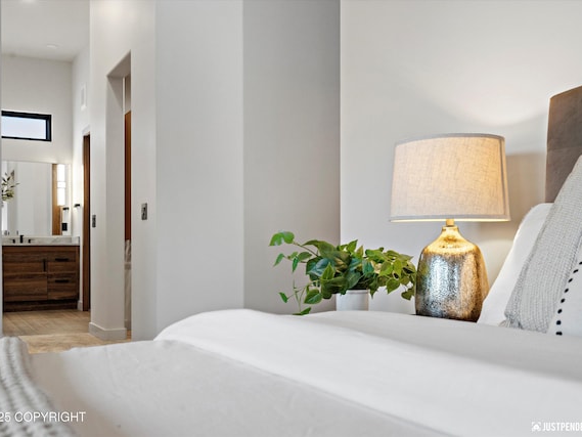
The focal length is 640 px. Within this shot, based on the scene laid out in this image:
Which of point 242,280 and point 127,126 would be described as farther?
point 127,126

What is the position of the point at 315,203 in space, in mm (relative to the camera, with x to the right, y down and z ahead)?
(150, -94, 3899)

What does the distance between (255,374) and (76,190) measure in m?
7.03

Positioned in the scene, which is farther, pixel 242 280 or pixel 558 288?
pixel 242 280

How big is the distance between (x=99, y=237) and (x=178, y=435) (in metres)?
4.51

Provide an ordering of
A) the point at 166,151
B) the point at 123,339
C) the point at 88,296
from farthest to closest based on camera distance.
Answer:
the point at 88,296, the point at 123,339, the point at 166,151

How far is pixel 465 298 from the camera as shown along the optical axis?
1911 millimetres

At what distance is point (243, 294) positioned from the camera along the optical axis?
3.64 m

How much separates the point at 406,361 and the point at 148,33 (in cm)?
333

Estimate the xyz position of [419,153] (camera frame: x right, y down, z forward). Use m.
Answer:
(0.41, -0.21, 2.00)

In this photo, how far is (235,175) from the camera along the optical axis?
3.67 metres

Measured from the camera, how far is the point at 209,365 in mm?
1059

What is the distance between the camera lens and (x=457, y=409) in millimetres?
729

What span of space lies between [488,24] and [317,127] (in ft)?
5.76

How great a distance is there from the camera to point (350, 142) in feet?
9.72

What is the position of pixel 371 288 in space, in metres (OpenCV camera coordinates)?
(0.28, 0.24, 2.18)

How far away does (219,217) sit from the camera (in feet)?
12.1

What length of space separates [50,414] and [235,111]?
3118 mm

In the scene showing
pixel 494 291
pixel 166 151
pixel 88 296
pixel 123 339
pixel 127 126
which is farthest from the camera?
pixel 88 296

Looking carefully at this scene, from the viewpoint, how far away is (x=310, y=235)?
3.87 m

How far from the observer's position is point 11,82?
7.54m

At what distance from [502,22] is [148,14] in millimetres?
2262

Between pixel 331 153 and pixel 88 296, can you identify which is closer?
pixel 331 153
